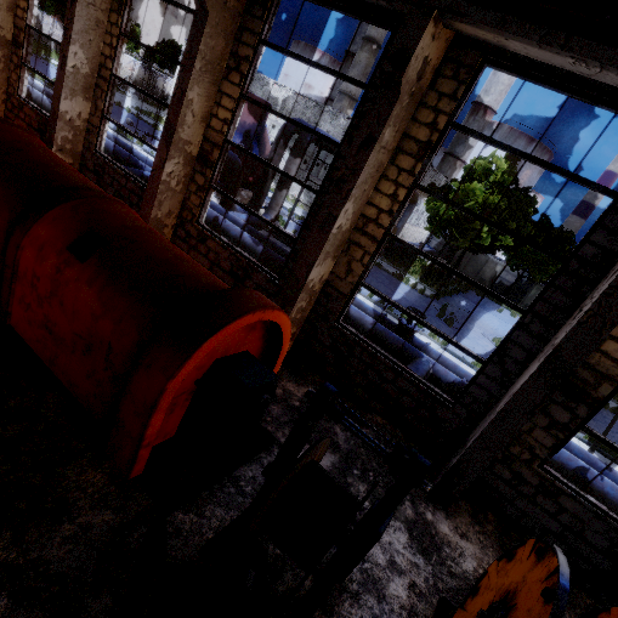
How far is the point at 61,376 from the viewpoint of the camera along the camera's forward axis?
5.16 metres

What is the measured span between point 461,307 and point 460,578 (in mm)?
24557

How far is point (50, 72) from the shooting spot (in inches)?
1448

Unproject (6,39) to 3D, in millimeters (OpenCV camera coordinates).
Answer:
(-9599, -8480, 12930)

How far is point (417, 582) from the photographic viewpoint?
5033 millimetres

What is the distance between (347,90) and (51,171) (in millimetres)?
53402

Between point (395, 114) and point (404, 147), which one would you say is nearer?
point (395, 114)

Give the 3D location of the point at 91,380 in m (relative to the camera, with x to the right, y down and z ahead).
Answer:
(-2.75, 0.92, 4.81)

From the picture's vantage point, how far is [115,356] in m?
4.51

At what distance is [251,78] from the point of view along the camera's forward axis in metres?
8.88

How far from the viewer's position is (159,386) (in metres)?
3.95

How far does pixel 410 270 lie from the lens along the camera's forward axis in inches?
1215

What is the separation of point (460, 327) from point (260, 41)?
18170mm

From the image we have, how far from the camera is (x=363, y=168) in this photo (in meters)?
6.84

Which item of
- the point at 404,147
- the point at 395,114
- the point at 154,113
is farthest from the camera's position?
the point at 154,113

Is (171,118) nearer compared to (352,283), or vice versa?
(352,283)

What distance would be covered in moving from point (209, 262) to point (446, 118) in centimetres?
598

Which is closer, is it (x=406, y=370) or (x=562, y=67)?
(x=562, y=67)

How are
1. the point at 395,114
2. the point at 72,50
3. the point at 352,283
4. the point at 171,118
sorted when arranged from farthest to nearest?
the point at 72,50 > the point at 171,118 > the point at 352,283 > the point at 395,114

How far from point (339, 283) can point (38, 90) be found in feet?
68.3

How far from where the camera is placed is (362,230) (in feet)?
25.5

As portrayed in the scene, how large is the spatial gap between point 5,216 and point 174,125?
14.7ft

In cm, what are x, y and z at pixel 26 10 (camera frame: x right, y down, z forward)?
(-862, -902, 1250)
